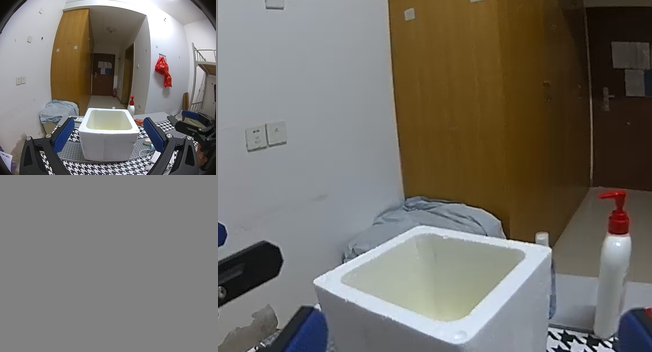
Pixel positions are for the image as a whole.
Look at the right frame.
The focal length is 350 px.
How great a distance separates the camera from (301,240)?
4.331 ft

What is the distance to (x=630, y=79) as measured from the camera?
3241 millimetres

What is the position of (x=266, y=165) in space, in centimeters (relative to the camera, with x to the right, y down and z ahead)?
(-62.0, -4.9, 117.9)

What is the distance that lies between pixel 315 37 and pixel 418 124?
0.67m

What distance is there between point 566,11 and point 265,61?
241.1cm

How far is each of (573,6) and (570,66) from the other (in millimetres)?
708

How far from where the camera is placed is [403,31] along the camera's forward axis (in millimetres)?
1653

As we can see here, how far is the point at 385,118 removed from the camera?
1725 millimetres

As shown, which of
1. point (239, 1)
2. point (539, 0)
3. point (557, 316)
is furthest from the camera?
point (539, 0)

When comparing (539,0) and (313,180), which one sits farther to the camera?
(539,0)

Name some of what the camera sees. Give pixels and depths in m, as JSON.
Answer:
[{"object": "white pump bottle", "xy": [611, 271], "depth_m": 0.373}]

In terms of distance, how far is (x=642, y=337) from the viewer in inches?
3.17

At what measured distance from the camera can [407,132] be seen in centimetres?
178.4

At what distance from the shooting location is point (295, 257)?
1.29 meters

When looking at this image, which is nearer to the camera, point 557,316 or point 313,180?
point 557,316

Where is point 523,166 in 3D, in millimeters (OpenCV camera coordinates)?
(447, -52, 1733)

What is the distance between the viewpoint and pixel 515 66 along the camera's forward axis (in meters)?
1.58

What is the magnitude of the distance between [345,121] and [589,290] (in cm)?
125.6
